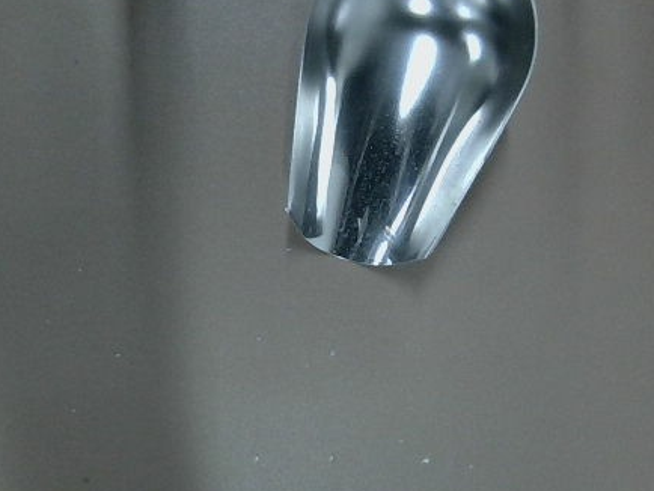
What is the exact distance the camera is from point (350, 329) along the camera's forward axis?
334 millimetres

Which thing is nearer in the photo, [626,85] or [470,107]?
[470,107]

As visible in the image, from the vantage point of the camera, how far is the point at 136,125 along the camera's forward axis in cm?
32.7

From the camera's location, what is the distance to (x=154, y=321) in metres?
0.327

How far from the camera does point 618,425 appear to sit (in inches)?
13.56

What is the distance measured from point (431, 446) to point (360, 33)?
0.641 feet

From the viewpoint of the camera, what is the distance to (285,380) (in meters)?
0.332

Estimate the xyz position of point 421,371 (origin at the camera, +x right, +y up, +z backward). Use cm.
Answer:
(4.6, -6.1, -33.7)

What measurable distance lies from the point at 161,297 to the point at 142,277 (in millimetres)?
13

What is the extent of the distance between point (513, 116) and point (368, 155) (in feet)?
0.261

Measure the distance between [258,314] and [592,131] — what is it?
184 mm

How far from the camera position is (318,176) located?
31.4 centimetres

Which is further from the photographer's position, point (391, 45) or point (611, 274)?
point (611, 274)

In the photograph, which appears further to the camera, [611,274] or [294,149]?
[611,274]

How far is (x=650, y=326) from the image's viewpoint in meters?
0.346

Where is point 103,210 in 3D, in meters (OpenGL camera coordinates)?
(-0.105, 0.017, -0.325)

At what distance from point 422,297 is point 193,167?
0.412 ft

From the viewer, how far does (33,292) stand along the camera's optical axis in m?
0.322

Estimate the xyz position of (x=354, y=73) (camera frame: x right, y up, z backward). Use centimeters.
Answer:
(1.2, 7.5, -30.7)

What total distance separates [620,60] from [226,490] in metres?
0.281

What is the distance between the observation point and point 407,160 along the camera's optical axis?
313 mm
